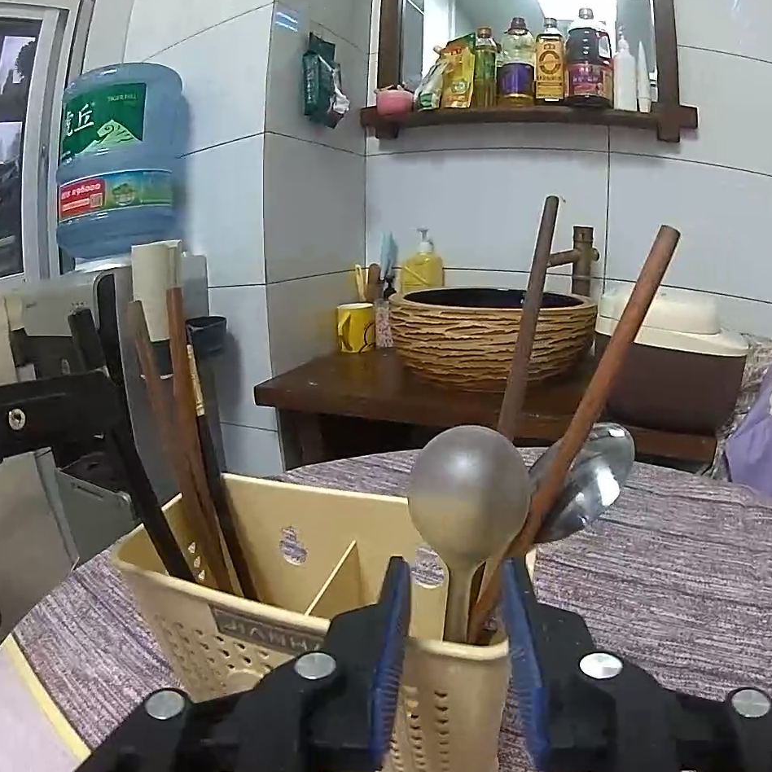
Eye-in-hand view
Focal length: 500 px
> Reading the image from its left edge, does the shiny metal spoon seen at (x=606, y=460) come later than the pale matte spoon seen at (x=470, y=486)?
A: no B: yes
B
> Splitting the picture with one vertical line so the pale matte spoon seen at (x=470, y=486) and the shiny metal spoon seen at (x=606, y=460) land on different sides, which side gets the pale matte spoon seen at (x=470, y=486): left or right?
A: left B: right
A
